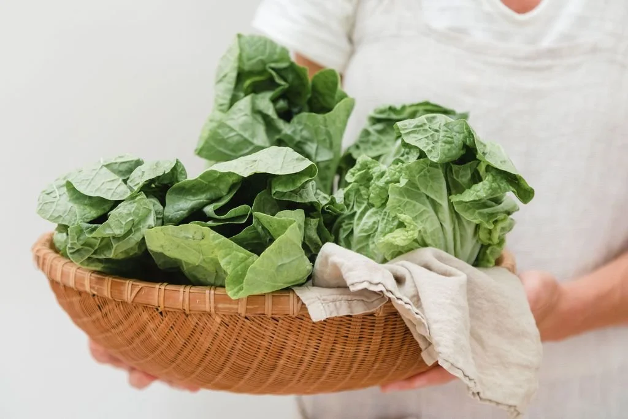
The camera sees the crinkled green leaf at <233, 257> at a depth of 0.762 metres.
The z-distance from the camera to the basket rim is 0.768 metres.
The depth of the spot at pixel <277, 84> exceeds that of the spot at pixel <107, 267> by 0.213 metres.
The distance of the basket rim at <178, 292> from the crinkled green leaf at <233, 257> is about 0.057 metres.
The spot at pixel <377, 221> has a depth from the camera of 0.869 metres.
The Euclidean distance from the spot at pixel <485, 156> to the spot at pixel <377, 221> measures 0.122 metres.
